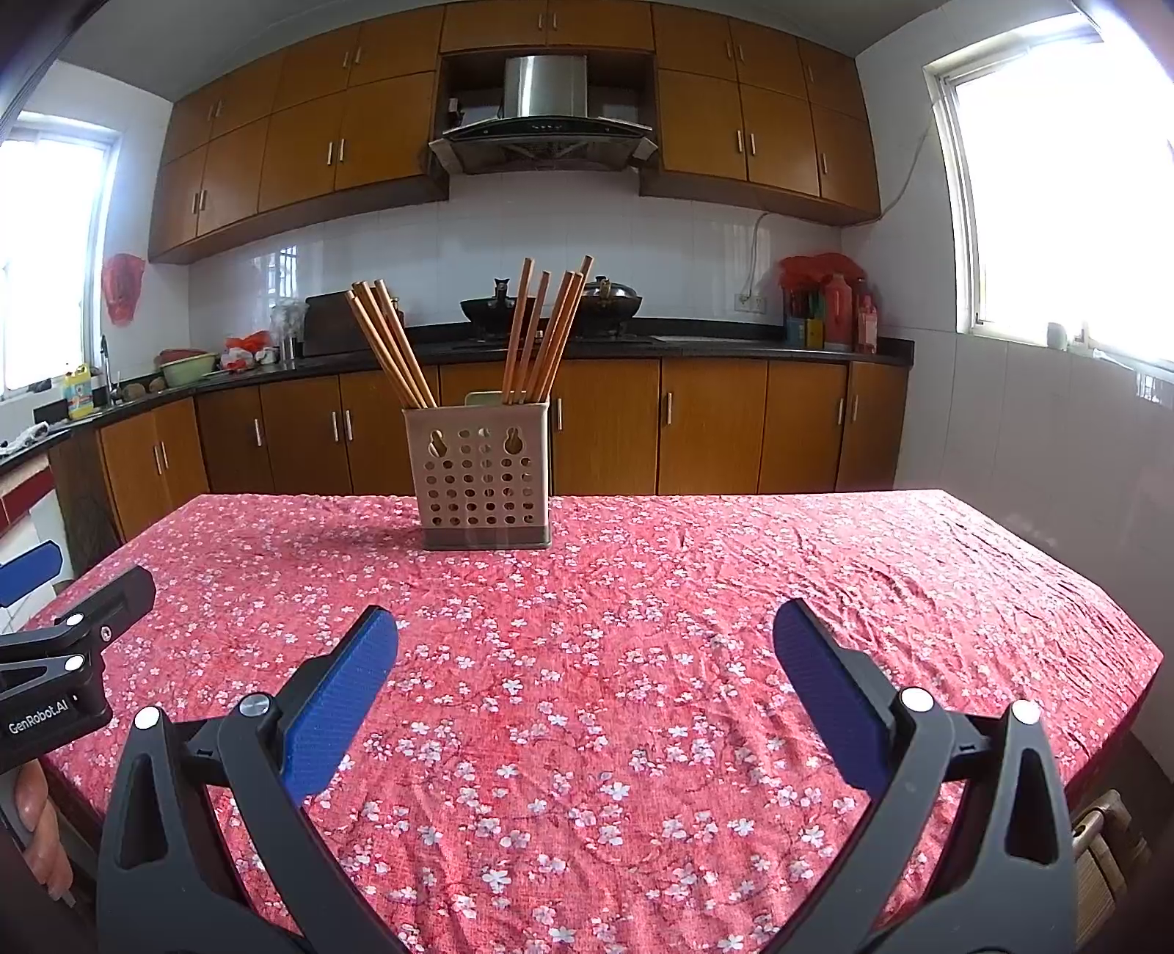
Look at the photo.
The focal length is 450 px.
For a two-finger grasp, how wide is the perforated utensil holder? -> 12.8 cm, roughly.
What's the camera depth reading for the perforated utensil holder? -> Around 39.8 cm.
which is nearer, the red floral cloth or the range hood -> Looks like the red floral cloth.
